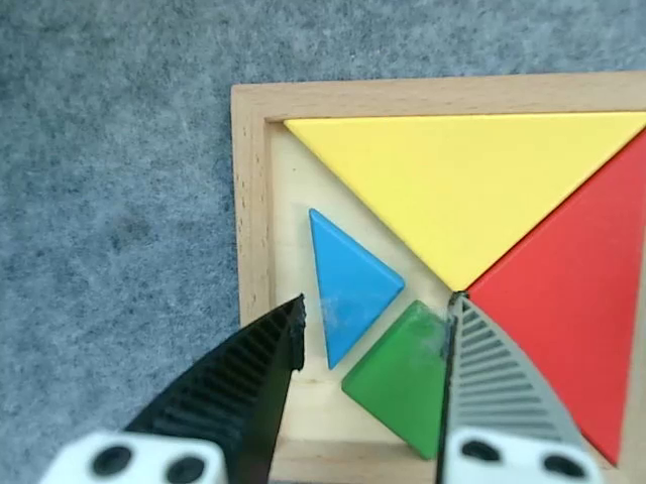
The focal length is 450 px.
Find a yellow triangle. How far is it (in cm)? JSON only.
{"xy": [464, 182], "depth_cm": 12.4}
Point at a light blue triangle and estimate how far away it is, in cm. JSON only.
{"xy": [348, 282], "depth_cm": 13.3}
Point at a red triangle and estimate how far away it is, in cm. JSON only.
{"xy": [565, 333], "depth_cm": 12.9}
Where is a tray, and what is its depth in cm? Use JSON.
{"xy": [250, 202], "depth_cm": 13.2}
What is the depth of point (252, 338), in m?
0.109
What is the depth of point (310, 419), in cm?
14.9
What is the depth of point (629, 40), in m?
0.123
